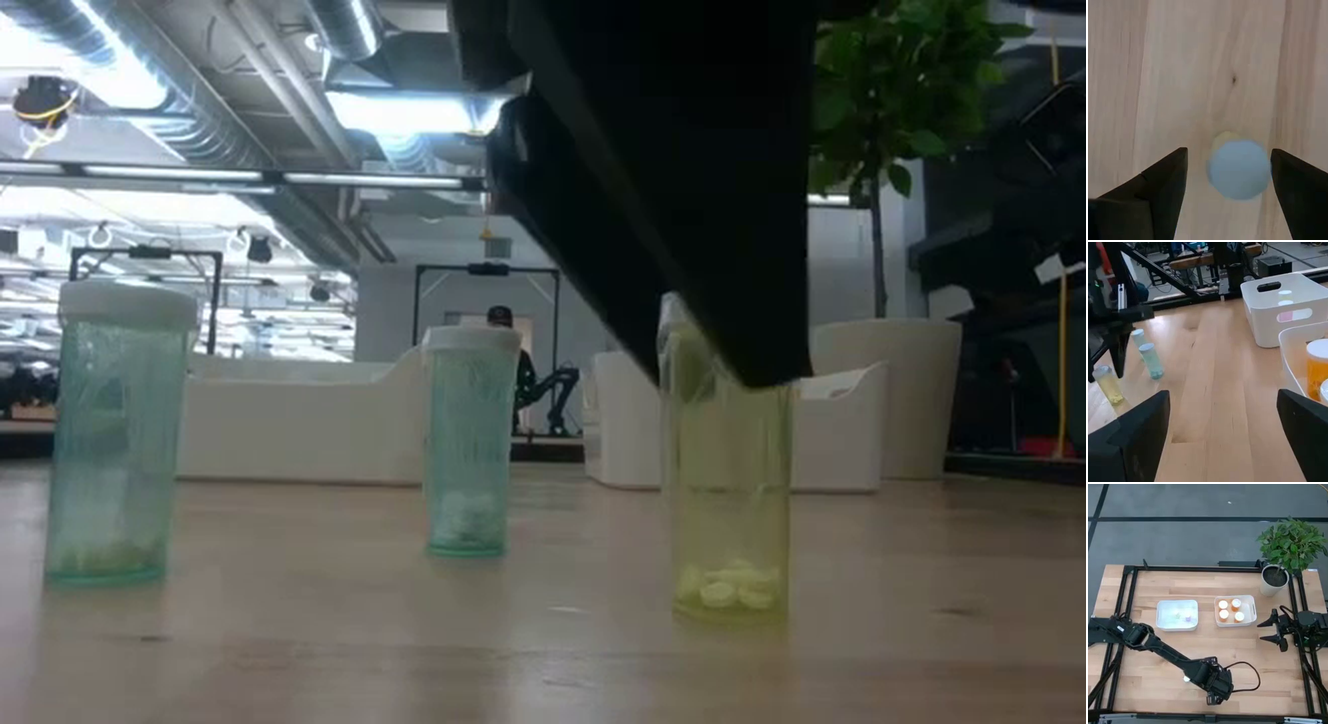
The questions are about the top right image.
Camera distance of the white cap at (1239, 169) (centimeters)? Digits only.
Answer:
9.5
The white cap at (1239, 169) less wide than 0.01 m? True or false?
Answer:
False.
